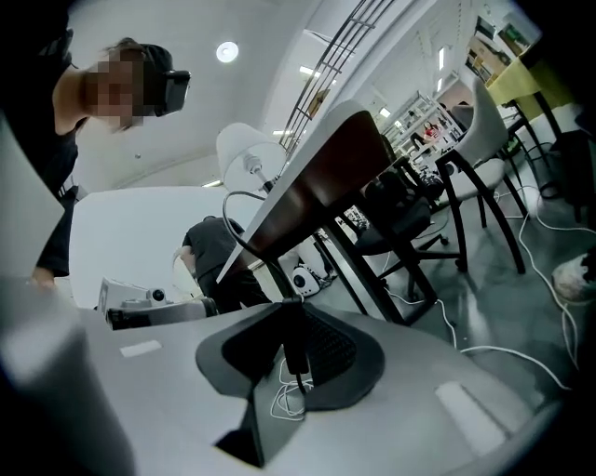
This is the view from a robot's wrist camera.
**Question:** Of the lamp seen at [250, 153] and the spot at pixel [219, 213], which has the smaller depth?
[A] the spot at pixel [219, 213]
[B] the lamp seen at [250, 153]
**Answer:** B

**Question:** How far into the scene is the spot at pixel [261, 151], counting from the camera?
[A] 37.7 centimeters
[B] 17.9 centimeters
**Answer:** A

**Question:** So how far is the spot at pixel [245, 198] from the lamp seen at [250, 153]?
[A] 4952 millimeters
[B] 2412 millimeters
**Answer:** B

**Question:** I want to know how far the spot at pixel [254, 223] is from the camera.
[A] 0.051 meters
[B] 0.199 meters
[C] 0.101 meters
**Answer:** B

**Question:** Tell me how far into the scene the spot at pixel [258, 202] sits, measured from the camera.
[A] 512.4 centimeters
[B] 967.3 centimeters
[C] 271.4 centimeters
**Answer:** C

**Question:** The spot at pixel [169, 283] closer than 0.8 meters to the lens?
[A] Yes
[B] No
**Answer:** B

